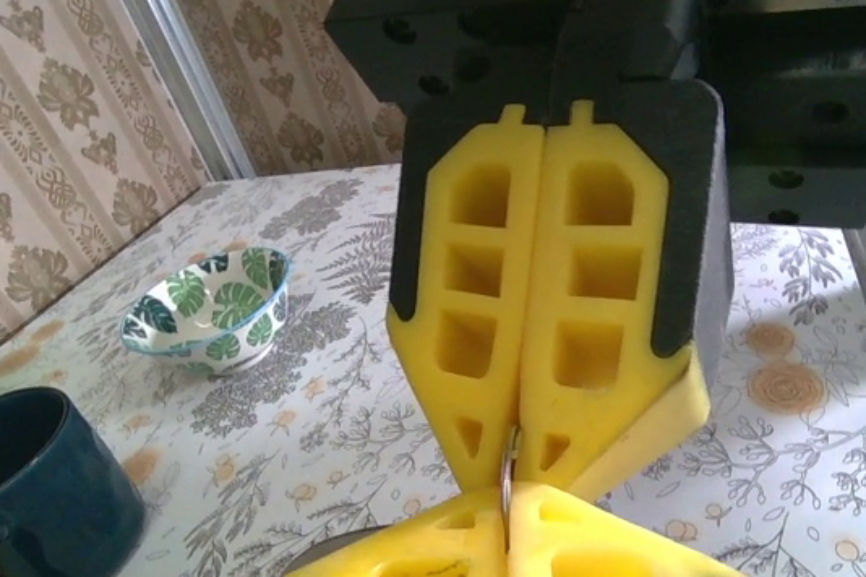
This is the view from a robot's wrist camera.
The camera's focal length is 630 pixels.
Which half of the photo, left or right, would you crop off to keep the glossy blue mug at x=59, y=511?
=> right
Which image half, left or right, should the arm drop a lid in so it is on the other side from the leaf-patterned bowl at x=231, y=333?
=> right
